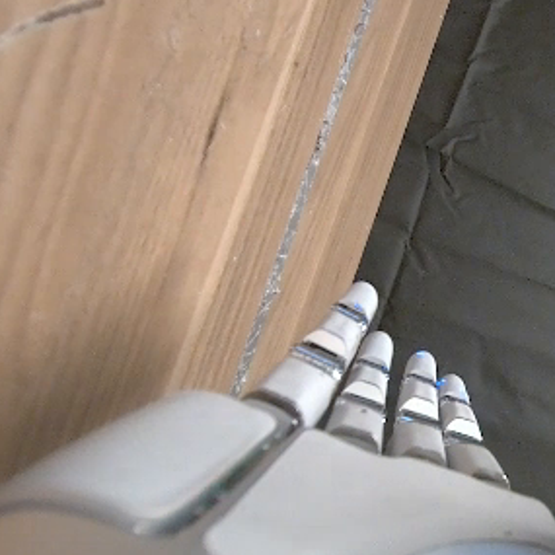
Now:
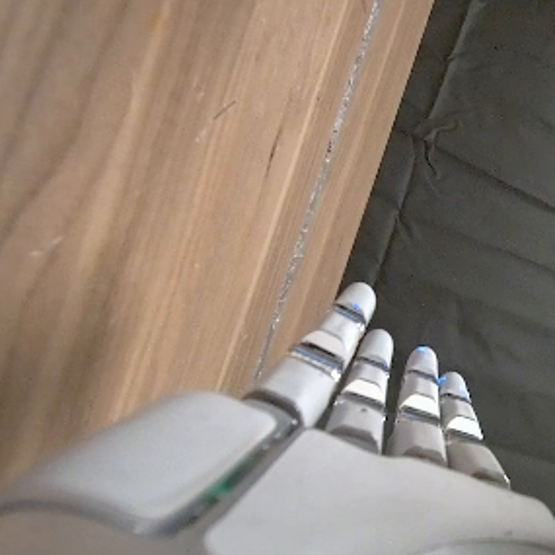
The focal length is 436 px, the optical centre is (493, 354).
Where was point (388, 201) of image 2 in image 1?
[397, 224]
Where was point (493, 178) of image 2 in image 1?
[521, 196]
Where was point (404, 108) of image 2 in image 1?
[416, 116]
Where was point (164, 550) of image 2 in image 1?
on the gripper
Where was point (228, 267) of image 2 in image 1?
[132, 314]
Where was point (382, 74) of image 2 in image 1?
[391, 65]
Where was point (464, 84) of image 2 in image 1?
[486, 89]
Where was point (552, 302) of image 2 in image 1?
out of view
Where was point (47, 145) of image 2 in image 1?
out of view
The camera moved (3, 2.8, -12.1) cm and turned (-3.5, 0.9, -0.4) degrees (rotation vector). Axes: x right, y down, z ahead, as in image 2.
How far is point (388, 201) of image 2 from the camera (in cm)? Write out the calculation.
Same point in image 1: (397, 224)
Lens distortion: small, but non-square pixels can throw off triangulation
Estimated depth ≈ 67.9 cm
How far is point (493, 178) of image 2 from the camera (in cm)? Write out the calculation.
Same point in image 1: (521, 196)
Lens distortion: small, but non-square pixels can throw off triangulation
Estimated depth ≈ 70.2 cm
